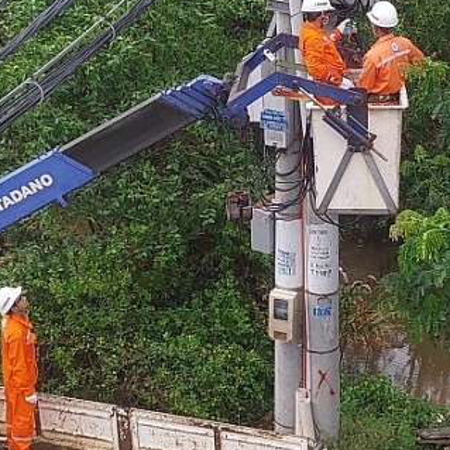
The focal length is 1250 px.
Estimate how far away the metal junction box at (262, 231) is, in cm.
978.1
